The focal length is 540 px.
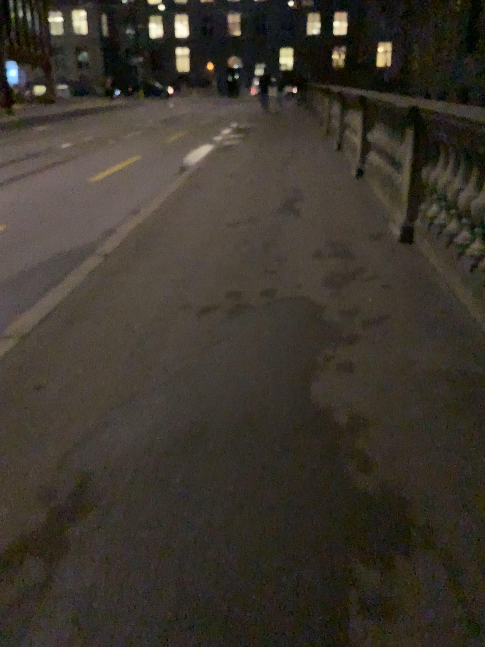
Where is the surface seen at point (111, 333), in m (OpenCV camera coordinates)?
(-0.76, 0.10, 3.14)

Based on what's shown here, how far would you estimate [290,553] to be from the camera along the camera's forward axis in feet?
5.27

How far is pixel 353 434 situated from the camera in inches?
84.1

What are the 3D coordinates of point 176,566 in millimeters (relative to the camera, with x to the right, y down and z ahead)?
(-189, 730, 1583)

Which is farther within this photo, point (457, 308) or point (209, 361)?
point (457, 308)

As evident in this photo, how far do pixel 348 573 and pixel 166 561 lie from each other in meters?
0.53

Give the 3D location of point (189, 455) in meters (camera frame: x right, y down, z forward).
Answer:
(-0.20, 0.53, 2.07)

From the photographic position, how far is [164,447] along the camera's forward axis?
2.12 m

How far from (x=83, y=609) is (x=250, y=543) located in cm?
50

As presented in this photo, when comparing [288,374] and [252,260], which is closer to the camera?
[288,374]

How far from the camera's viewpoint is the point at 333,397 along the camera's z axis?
2.40 m

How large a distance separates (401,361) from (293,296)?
1.08m

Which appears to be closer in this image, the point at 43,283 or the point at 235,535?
the point at 235,535

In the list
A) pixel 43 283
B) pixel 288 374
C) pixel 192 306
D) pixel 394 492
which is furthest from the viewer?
pixel 43 283

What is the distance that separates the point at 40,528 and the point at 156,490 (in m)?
0.39

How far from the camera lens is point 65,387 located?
8.48 feet

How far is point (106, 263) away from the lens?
449 centimetres

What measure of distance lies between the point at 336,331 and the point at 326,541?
153 centimetres

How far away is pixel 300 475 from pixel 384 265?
8.03 feet

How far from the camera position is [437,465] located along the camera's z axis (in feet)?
6.37

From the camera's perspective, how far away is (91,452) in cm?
211

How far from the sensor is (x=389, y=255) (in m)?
4.25

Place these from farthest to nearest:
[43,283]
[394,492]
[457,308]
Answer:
[43,283]
[457,308]
[394,492]
